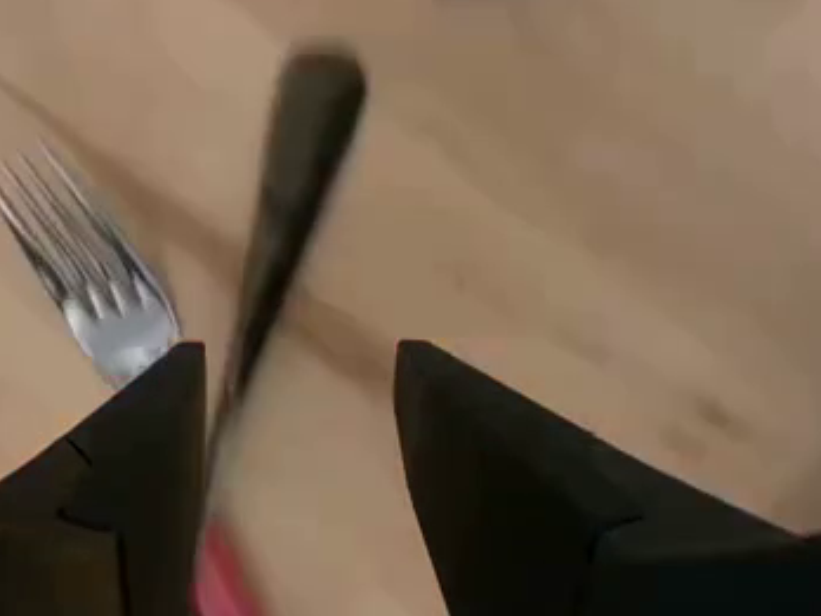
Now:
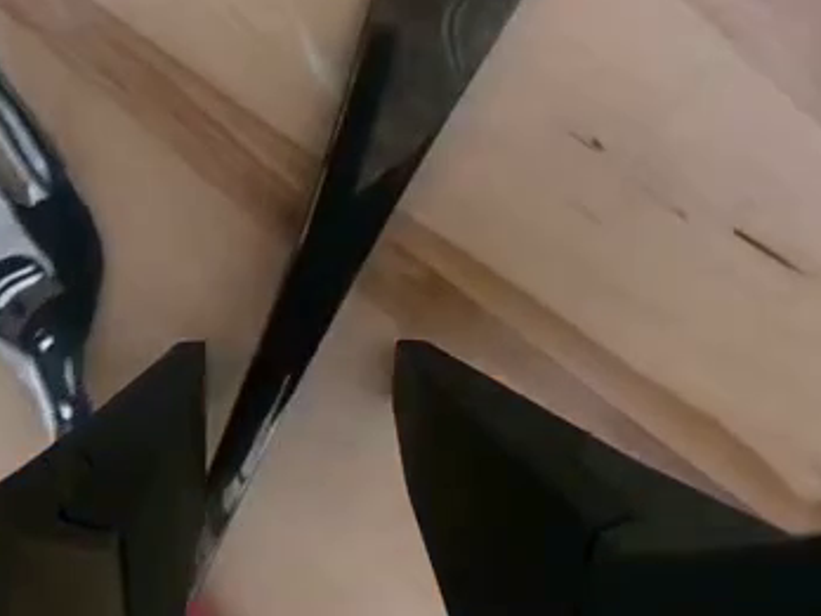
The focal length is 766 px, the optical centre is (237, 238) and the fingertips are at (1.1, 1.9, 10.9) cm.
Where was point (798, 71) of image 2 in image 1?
[577, 232]
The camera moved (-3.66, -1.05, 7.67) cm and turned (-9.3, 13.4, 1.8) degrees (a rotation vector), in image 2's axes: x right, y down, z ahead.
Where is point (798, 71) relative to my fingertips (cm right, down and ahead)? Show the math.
Match in image 1: (577, 232)
Lens distortion: small
Without the rotation = (577, 232) rotated by (9.3, -13.4, -1.8) degrees = (380, 103)
Parallax in x = 380 - 798 = -418 px
Pixels from centre = 380 - 237 = 143 px
Depth = (focal length * move right - pixels from centre * move ahead) / parallax = (766 * (-3.66) - 143 * 7.67) / (-418) = (-2803.56 - 1096.81) / (-418) = -3900.37 / (-418) = 9.3 cm
Right of the camera = (x - centre x) * depth / focal length = (798 - 237) * 9.3 / 766 = 6.8 cm
Down from the camera = (y - centre y) * depth / focal length = (71 - 238) * 9.3 / 766 = -2.0 cm
Offset = (right, down, depth) - fingertips = (6.8, -2.0, 9.3) - (1.1, 1.9, 10.9) = (5.7, -3.9, -1.6) cm
Between the fingers? no
